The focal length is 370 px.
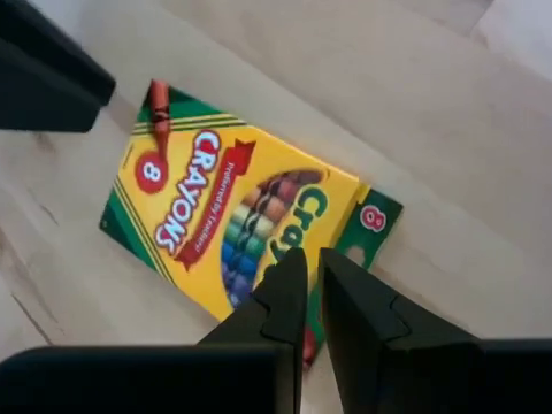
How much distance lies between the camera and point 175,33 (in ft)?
0.54

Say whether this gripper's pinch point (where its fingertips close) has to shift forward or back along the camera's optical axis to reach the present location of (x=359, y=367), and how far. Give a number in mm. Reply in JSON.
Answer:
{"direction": "back", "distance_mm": 38}

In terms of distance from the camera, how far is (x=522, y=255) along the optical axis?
0.11 m

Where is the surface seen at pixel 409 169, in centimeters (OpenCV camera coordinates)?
(4.4, -1.2, 12.3)

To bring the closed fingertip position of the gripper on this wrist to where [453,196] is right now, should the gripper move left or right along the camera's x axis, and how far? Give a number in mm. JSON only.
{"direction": "right", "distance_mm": 43}

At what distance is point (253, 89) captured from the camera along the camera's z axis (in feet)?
0.48

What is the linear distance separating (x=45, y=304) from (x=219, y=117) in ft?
0.47

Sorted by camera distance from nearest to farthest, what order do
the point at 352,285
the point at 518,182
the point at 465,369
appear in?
the point at 465,369 < the point at 352,285 < the point at 518,182

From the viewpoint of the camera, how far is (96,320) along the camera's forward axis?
183 millimetres

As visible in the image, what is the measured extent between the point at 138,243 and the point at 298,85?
0.09 m

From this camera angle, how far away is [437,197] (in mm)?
119

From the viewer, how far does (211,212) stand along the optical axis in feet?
0.47

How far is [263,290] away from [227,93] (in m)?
0.10

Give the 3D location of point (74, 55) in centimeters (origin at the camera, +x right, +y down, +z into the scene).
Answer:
(-6.8, -5.1, 12.8)

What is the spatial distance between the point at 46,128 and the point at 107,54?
0.08 m

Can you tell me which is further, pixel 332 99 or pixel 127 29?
pixel 127 29

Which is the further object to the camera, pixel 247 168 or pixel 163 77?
pixel 163 77

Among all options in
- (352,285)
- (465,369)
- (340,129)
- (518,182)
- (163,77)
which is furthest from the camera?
(163,77)

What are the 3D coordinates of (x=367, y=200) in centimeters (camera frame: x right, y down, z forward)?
(3.1, -0.2, 12.5)

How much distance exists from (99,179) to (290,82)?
0.10m

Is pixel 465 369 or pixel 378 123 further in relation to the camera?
pixel 378 123

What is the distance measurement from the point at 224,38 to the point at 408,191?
3.76 inches

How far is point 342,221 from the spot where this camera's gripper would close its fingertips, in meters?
0.02

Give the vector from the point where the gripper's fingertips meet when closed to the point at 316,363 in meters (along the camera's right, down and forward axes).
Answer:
(0.002, 0.038, 0.026)

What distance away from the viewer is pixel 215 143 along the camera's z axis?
141mm

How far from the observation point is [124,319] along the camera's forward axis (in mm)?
175

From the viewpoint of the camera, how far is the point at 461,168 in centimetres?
11.6
